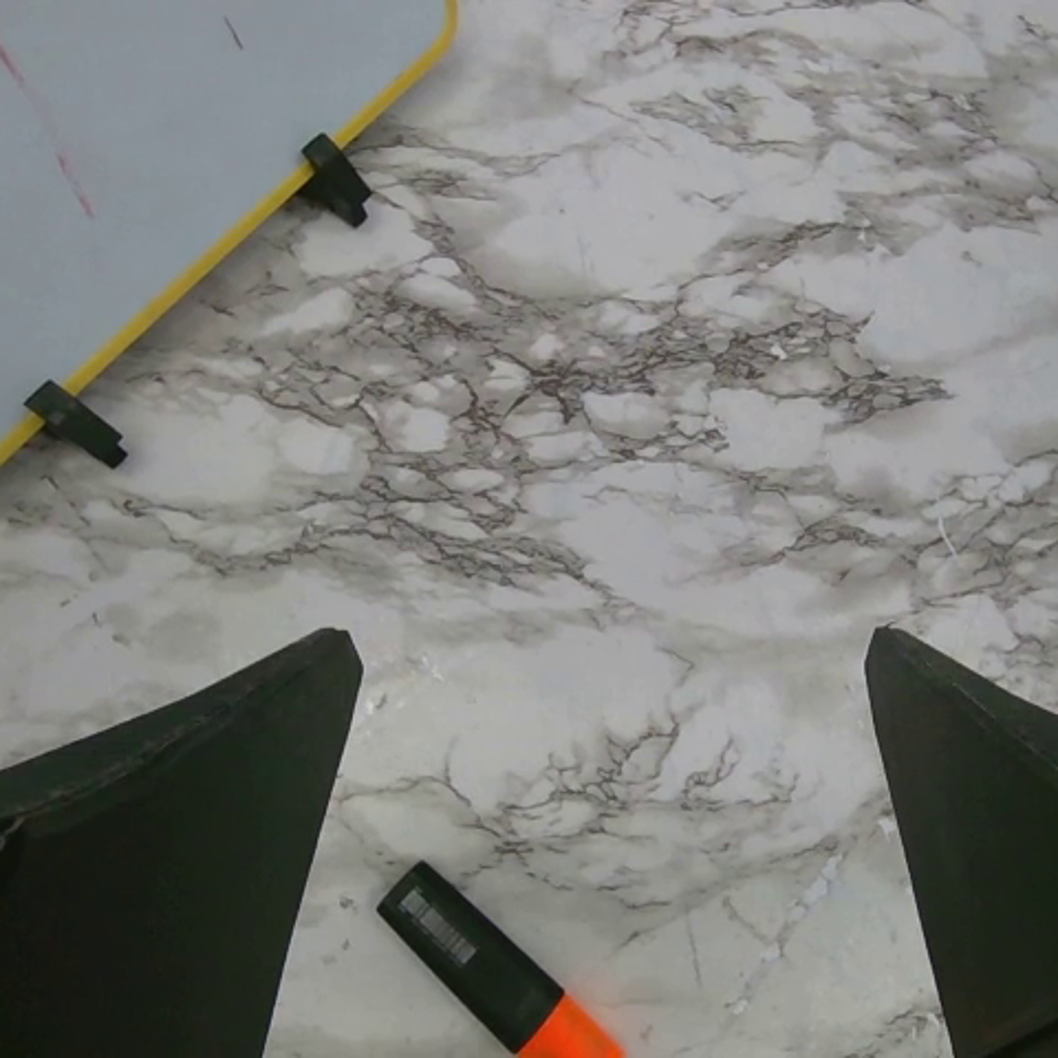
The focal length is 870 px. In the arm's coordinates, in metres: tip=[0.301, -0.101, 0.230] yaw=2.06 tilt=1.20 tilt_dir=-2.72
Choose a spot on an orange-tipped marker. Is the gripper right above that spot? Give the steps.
Orange-tipped marker: pixel (508, 992)
Where the gripper would land: (535, 748)
Error right in the image ~ -0.007 m
Error up in the image ~ -0.088 m
Image right, in the arm's axes = (cos(yaw), sin(yaw)) = (cos(2.06), sin(2.06)) = (-0.470, 0.883)
Image up, in the arm's axes = (-sin(yaw), cos(yaw)) = (-0.883, -0.470)
Move = error right * image right + error up * image up = -0.007 * (-0.470, 0.883) + (-0.088) * (-0.883, -0.470) = (0.081, 0.035) m
Goal = tip + move = (0.301, -0.101) + (0.081, 0.035) = (0.382, -0.066) m
Length of the move = sqrt(0.081**2 + 0.035**2) = 0.088 m
Lined up (within 0.02 m)? 0.088 >= 0.02, so no
